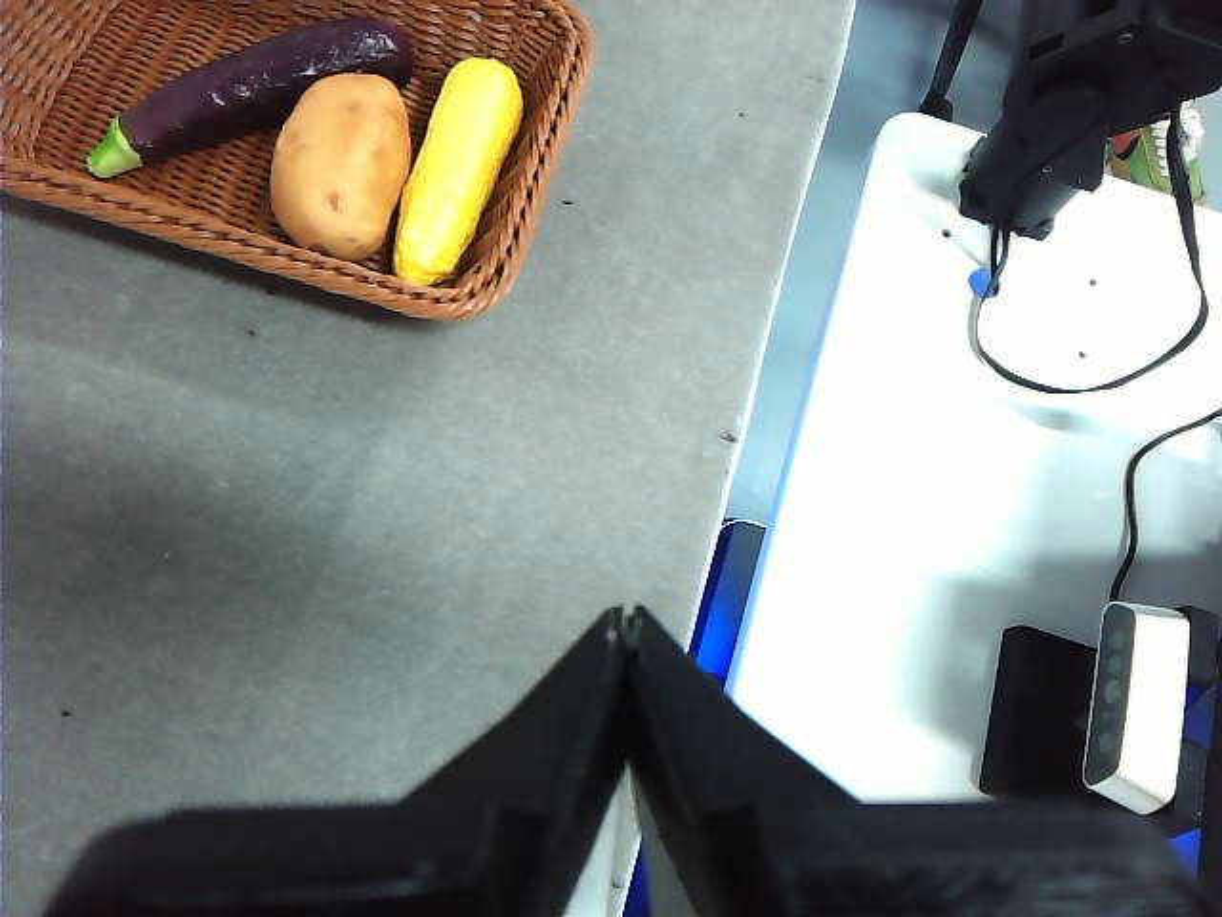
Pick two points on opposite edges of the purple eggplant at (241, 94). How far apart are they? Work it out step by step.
True span ≈ 16.2 cm
Edge pixels: (96, 145), (408, 36)
Span in pixels = √((408 − 96)² + (145 − 36)²) = 330 px
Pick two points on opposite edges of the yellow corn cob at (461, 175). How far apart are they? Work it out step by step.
True span ≈ 3.8 cm
Edge pixels: (417, 158), (494, 188)
Span in pixels = √((494 − 417)² + (188 − 158)²) = 83 px
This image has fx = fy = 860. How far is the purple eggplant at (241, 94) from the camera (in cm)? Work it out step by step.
Distance = focal length × true span / span in pixels = 860 × 16.2 / 330 = 42.2 cm
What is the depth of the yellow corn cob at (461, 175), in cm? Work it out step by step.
Distance = focal length × true span / span in pixels = 860 × 3.8 / 83 = 39.4 cm
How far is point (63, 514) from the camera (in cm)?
40.1
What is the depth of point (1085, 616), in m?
0.481
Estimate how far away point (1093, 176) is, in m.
0.460
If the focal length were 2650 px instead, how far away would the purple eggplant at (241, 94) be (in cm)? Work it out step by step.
Distance = focal length × true span / span in pixels = 2650 × 16.2 / 330 = 130.1 cm
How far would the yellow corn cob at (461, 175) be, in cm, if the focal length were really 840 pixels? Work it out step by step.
Distance = focal length × true span / span in pixels = 840 × 3.8 / 83 = 38.5 cm
